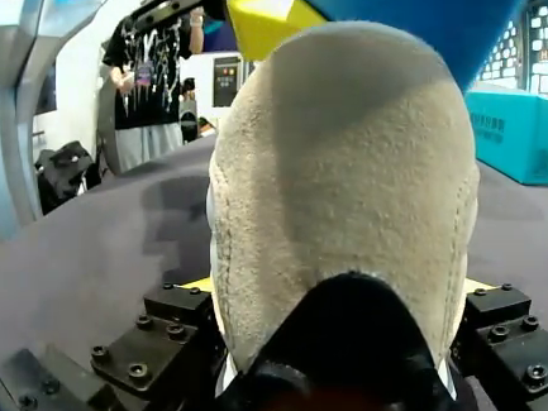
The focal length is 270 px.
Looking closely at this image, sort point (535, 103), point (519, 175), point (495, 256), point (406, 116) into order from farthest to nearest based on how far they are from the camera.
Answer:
point (519, 175)
point (535, 103)
point (495, 256)
point (406, 116)

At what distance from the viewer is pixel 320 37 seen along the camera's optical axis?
0.189 ft

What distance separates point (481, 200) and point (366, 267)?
286 mm

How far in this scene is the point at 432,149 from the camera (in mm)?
53

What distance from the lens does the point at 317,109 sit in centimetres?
5.8

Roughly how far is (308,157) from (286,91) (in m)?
0.017

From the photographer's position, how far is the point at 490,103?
0.338 meters

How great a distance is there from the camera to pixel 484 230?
182 mm

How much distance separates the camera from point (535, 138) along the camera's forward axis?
0.234 meters

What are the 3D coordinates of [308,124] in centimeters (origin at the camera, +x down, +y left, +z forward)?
(-1.8, -0.7, 5.8)

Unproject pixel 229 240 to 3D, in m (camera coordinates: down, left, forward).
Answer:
(0.009, 0.012, 0.067)

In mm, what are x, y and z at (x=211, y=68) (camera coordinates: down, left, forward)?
(-2261, 1177, 4076)

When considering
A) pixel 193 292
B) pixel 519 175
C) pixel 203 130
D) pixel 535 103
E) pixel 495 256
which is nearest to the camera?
pixel 193 292

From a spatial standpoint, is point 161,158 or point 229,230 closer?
point 229,230

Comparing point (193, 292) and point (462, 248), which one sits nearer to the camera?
point (462, 248)

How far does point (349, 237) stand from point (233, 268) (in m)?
0.031

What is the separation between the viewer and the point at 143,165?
0.438m

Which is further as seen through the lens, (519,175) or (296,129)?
(519,175)

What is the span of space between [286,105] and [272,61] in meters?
0.014

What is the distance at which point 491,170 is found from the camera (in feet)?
1.114

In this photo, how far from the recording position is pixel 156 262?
0.182 meters

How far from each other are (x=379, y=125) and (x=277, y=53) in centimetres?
3.3

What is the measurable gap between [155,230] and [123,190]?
146 millimetres
